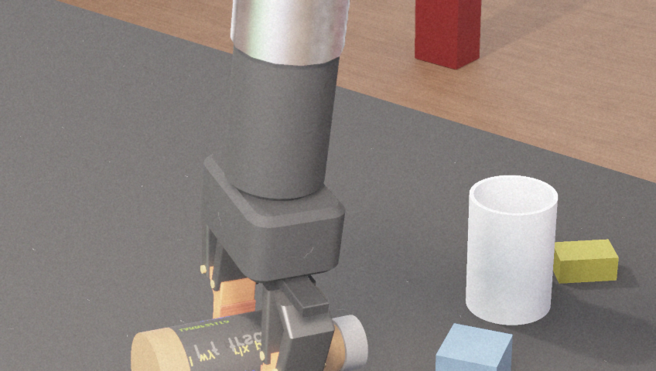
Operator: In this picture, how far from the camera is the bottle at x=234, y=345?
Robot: Approximately 67.7 cm.
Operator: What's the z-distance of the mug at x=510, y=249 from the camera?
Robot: Approximately 96.5 cm.
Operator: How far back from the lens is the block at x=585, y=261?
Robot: Approximately 103.9 cm.
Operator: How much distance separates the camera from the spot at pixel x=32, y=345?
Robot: Approximately 98.1 cm.
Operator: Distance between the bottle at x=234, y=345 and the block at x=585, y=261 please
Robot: Approximately 44.0 cm.
